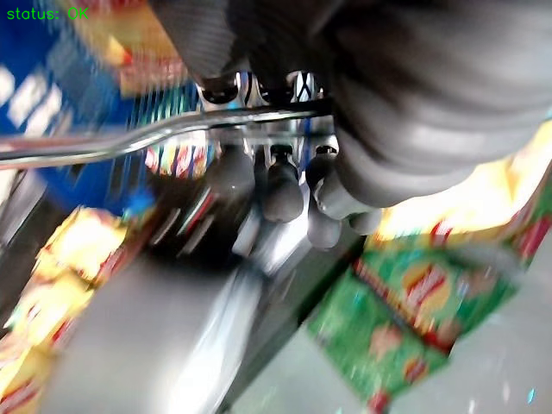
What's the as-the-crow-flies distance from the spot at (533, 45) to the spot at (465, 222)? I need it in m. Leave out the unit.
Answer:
0.349
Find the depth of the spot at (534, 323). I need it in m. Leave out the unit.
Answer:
0.409
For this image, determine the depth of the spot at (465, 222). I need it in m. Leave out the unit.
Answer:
0.330
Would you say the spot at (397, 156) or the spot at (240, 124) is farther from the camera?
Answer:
spot at (240, 124)
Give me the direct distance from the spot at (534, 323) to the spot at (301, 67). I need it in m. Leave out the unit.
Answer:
0.543
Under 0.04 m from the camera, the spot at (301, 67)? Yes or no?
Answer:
no
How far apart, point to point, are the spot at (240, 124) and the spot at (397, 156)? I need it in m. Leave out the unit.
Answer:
0.063
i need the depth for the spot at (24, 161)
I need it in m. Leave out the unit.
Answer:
0.102
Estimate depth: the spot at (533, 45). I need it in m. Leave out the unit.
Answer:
0.037
